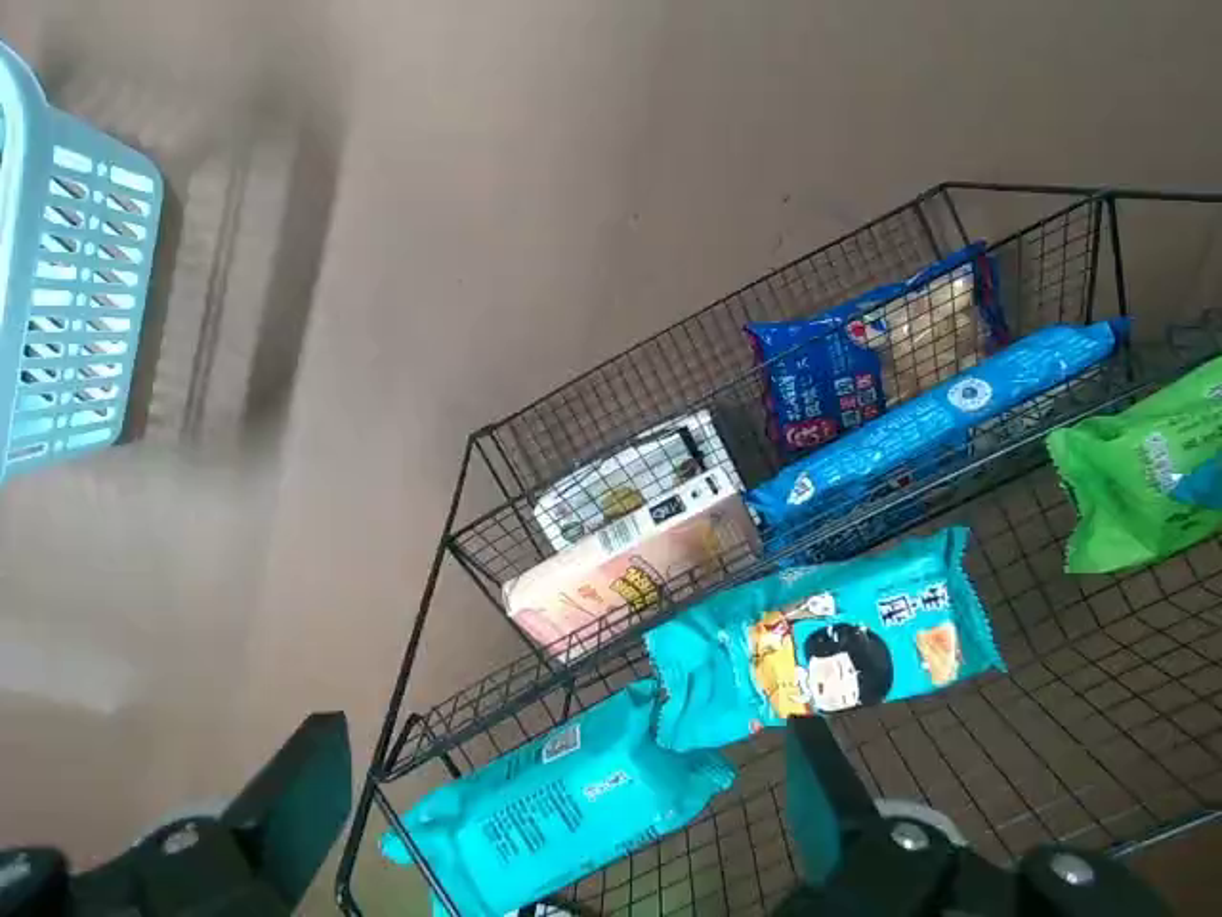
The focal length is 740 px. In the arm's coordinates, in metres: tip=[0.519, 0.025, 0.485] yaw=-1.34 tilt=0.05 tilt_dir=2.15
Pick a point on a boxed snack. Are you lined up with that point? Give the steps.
Boxed snack: pixel (697, 530)
Spot straight below the gripper: (631, 458)
Offset right in the image ≈ 0.044 m
Offset up in the image ≈ -0.025 m
Image right, in the arm's axes = (cos(yaw), sin(yaw)) = (cos(-1.34), sin(-1.34)) = (0.229, -0.973)
Image up, in the arm's axes = (-sin(yaw), cos(yaw)) = (0.973, 0.229)
Move = offset right × image right + offset up × image up = 0.044 × (0.229, -0.973) + (-0.025) × (0.973, 0.229) = (-0.014, -0.049) m
New position = tip + move = (0.519, 0.025) + (-0.014, -0.049) = (0.505, -0.024) m
Distance to move = √((-0.014)² + (-0.049)²) = 0.051 m
Lined up (within 0.02 m)? 0.051 ≥ 0.02, so no
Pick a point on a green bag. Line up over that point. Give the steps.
Green bag: pixel (1121, 463)
Spot straight below the gripper: (631, 458)
Offset right in the image ≈ 0.166 m
Offset up in the image ≈ 0.041 m
Image right, in the arm's axes = (cos(yaw), sin(yaw)) = (cos(-1.34), sin(-1.34)) = (0.229, -0.973)
Image up, in the arm's axes = (-sin(yaw), cos(yaw)) = (0.973, 0.229)
Move = offset right × image right + offset up × image up = 0.166 × (0.229, -0.973) + 0.041 × (0.973, 0.229) = (0.078, -0.152) m
New position = tip + move = (0.519, 0.025) + (0.078, -0.152) = (0.597, -0.127) m
Distance to move = √(0.078² + (-0.152)²) = 0.171 m
Lined up to begin with (within 0.02 m)? 0.171 ≥ 0.02, so no
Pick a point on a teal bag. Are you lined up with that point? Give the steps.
Teal bag: pixel (592, 791)
Spot straight below the gripper: (631, 458)
Offset right in the image ≈ -0.005 m
Offset up in the image ≈ -0.076 m
Image right, in the arm's axes = (cos(yaw), sin(yaw)) = (cos(-1.34), sin(-1.34)) = (0.229, -0.973)
Image up, in the arm's axes = (-sin(yaw), cos(yaw)) = (0.973, 0.229)
Move = offset right × image right + offset up × image up = -0.005 × (0.229, -0.973) + (-0.076) × (0.973, 0.229) = (-0.075, -0.013) m
New position = tip + move = (0.519, 0.025) + (-0.075, -0.013) = (0.444, 0.012) m
Distance to move = √((-0.075)² + (-0.013)²) = 0.076 m
Lined up (within 0.02 m)? 0.076 ≥ 0.02, so no
